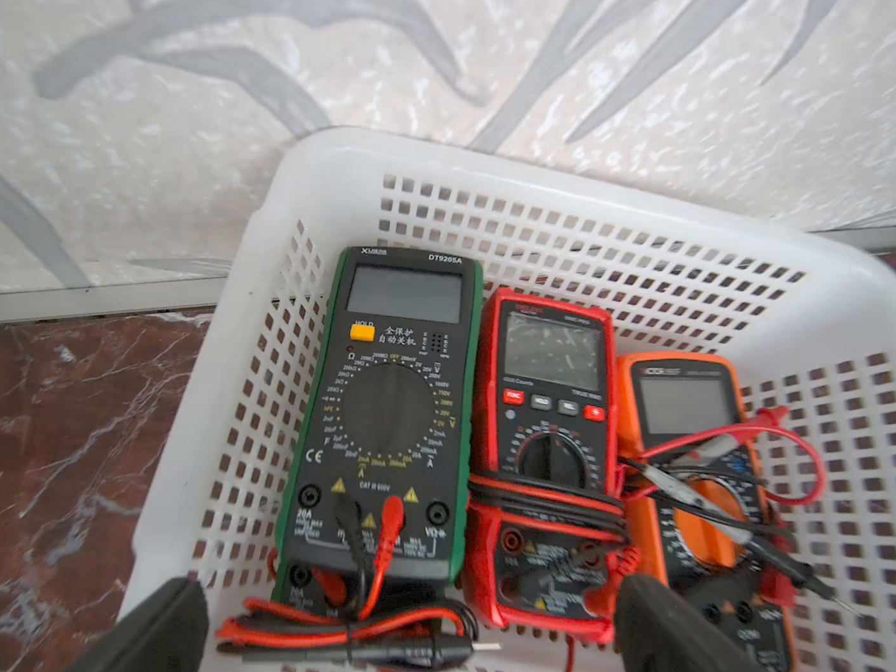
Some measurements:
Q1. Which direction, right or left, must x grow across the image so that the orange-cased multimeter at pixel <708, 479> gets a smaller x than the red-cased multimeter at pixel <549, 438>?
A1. left

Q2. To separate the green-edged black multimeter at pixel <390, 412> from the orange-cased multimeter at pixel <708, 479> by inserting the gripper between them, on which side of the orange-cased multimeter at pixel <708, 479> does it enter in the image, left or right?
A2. left

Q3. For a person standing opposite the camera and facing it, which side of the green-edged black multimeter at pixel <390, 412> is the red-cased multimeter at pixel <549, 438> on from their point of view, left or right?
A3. left

